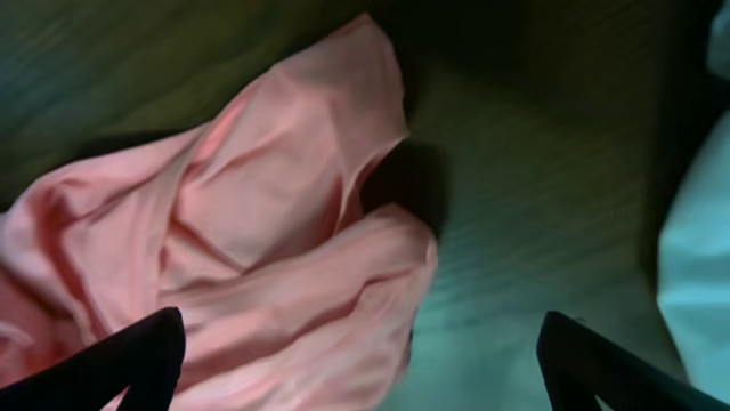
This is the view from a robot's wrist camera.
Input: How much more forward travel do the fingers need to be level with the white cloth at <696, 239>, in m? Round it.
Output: 0.05 m
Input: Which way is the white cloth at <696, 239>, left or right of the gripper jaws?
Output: right
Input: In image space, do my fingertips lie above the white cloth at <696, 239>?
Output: no
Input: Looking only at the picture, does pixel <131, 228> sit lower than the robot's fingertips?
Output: no
